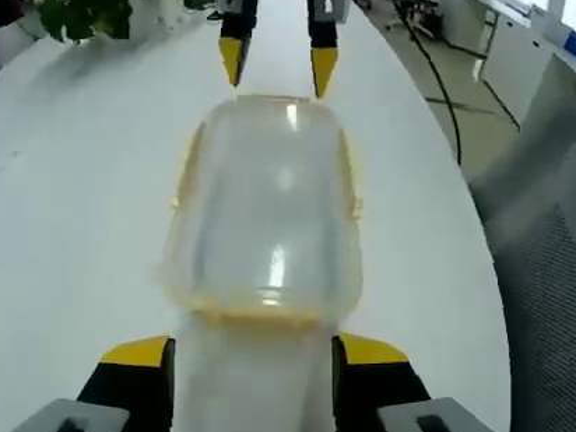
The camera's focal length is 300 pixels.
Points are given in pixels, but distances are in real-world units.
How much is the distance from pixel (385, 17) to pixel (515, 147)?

Approximately 3.978m

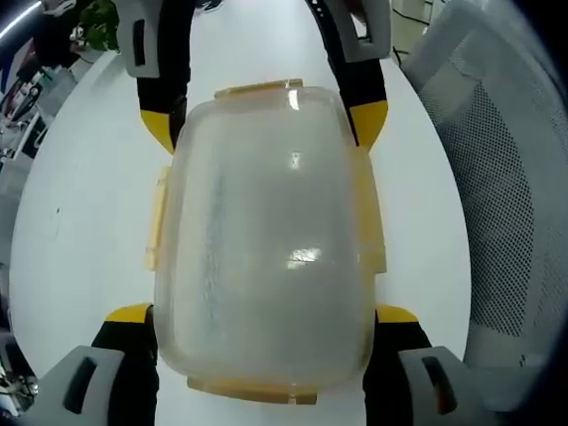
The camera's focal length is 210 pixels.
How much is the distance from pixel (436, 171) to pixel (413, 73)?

Approximately 0.171m

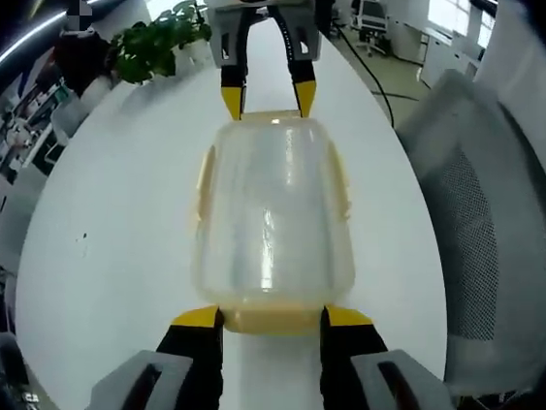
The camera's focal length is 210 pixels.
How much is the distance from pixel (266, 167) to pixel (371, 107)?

Approximately 0.278m

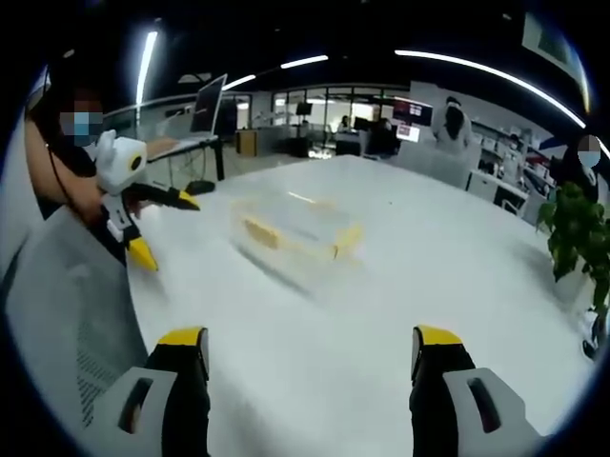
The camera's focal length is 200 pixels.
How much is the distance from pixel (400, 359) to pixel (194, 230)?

Approximately 0.396m

